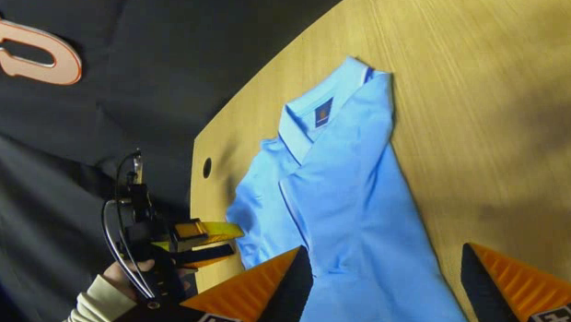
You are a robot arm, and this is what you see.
the depth at the blue shirt at pixel <357, 248> in inches?
That's 11 inches.
distance from the blue shirt at pixel <357, 248> to pixel <236, 222> in inches?
approx 12 inches
Is pixel <236, 222> less than 10 inches from the camera? Answer yes or no.
No
Which has the lower depth value, pixel <420, 267> or pixel <319, 208>?
Pixel <420, 267> sits closer.
Between pixel <420, 267> and pixel <413, 73>, how far is it in inches?
That's roughly 8 inches.
Is it pixel <216, 152> or pixel <147, 158> that's farther from the camera?
I think pixel <147, 158>.
Give the depth of pixel <413, 73> relative to the camera. (in inches)
Estimated at 11 inches.
